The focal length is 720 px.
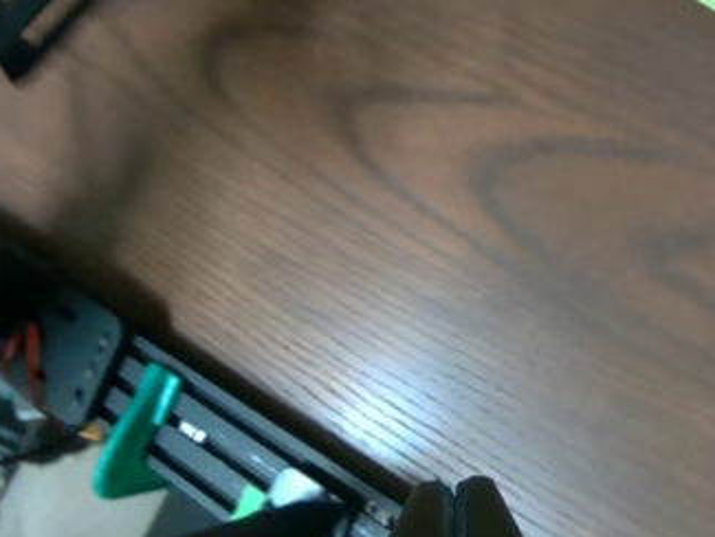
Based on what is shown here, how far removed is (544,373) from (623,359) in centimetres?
3.8

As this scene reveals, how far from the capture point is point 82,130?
50.3 centimetres

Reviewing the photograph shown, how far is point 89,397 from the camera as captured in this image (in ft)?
1.407

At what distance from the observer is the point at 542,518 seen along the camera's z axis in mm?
331

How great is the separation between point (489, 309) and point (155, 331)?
211mm

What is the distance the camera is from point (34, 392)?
446 mm

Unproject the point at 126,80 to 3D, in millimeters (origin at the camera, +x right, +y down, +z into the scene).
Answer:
(-150, -124, 492)

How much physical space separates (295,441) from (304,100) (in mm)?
194

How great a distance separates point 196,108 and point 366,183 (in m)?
0.133

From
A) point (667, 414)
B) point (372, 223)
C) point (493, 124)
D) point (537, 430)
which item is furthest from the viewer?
point (372, 223)

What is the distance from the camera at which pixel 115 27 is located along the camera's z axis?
0.503m

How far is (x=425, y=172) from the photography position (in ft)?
1.258

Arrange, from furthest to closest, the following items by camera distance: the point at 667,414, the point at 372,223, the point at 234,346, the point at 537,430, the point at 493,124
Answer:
the point at 234,346
the point at 372,223
the point at 493,124
the point at 537,430
the point at 667,414

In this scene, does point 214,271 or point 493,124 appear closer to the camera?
point 493,124

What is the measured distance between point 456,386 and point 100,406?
0.699 ft

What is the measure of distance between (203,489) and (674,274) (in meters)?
0.271

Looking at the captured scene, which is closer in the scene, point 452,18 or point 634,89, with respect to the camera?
point 634,89

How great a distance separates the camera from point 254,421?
38.9cm

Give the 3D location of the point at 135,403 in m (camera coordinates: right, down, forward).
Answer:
(-0.120, 0.074, 0.408)

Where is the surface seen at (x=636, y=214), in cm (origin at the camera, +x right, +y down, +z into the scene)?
(13.5, -2.6, 33.0)

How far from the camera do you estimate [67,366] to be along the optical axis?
1.436 ft

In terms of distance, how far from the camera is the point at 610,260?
1.092 ft

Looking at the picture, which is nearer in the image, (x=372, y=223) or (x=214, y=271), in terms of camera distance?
(x=372, y=223)
